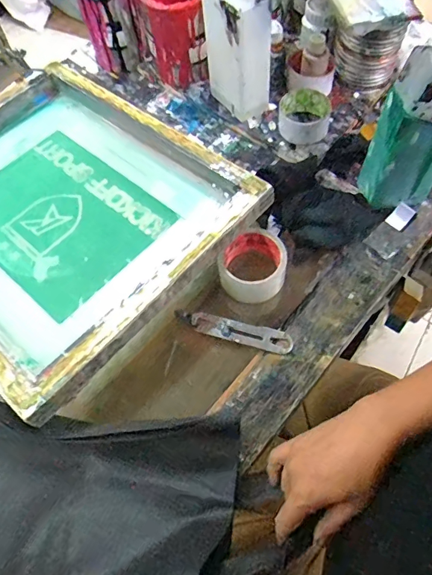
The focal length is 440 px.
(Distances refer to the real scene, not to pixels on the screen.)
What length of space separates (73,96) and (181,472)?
0.63m

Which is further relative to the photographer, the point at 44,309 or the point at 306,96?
the point at 306,96

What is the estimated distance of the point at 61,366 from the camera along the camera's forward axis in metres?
0.49

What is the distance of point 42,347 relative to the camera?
1.820 feet

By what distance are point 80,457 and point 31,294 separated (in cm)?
21.8

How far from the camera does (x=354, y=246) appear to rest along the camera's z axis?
2.089 ft

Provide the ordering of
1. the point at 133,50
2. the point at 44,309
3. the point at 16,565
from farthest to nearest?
the point at 133,50 > the point at 44,309 > the point at 16,565

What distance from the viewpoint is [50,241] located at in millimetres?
638

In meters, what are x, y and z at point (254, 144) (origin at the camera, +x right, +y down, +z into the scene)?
(0.065, -0.241, 0.726)

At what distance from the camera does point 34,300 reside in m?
0.59

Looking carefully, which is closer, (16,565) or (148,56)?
(16,565)

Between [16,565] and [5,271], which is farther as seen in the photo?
[5,271]

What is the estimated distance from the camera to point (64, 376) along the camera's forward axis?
48.8cm

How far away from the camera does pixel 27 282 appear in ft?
1.99

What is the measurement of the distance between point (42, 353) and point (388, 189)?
52.3 centimetres

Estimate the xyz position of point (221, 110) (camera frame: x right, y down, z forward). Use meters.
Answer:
(0.010, -0.309, 0.752)

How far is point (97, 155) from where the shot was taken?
0.72 metres

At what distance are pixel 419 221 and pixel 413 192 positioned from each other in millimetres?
44

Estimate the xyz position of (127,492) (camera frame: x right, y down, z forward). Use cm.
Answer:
(-9.6, 22.4, 50.4)

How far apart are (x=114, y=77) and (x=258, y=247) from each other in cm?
47.2

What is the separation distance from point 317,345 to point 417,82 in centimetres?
34.1

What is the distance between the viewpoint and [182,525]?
1.592 feet

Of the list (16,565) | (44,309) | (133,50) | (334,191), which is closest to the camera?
(16,565)
